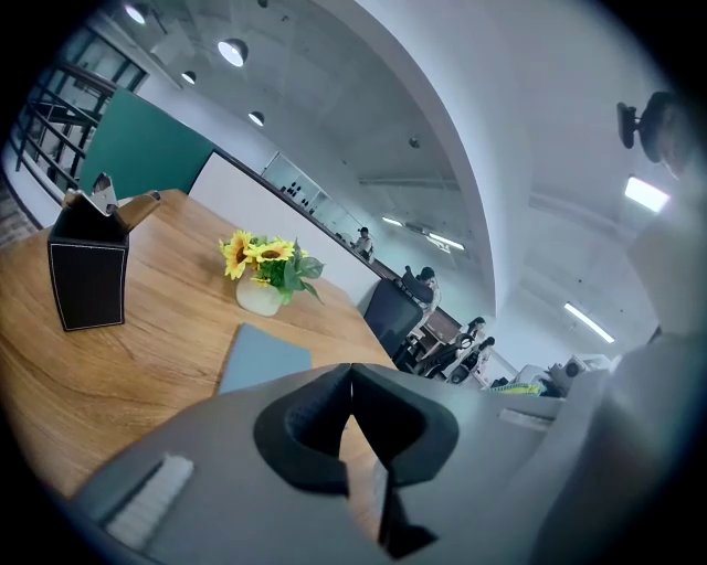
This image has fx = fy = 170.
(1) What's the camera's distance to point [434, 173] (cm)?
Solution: The camera is 287.0 cm from point [434, 173].
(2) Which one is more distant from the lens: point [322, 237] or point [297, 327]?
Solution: That would be point [322, 237].
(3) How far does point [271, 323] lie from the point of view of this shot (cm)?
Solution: The depth is 34.3 cm.
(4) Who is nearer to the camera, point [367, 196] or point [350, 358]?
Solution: It looks like point [350, 358] is nearer.
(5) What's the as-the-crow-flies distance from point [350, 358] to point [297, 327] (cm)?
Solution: I get 17.7 cm.
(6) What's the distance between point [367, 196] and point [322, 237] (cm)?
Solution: Approximately 522.9 cm.
